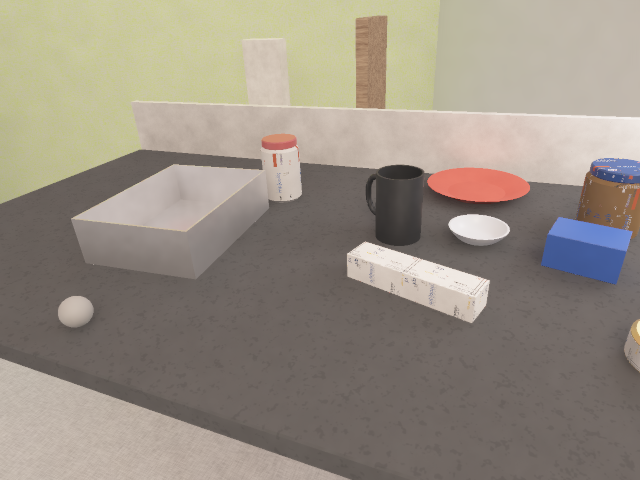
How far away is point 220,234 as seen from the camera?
702 millimetres

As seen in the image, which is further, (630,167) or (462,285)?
(630,167)

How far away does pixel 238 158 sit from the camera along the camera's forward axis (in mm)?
1178

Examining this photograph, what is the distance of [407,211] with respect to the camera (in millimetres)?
683

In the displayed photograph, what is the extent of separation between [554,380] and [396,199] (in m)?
0.33

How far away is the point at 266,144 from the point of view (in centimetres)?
84.2

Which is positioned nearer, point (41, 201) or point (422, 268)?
point (422, 268)

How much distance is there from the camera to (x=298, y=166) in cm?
87.6

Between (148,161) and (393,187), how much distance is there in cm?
78.4

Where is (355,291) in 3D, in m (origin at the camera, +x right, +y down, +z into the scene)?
(0.048, 0.070, 0.602)

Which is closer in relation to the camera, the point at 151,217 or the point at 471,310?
the point at 471,310

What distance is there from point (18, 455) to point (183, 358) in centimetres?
134.6

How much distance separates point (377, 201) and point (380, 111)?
382mm

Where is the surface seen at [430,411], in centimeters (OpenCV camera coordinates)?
(10.4, 16.2, 41.9)

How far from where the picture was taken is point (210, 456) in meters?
1.39

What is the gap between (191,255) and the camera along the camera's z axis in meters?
0.63

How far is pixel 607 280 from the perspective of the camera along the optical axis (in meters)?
0.59
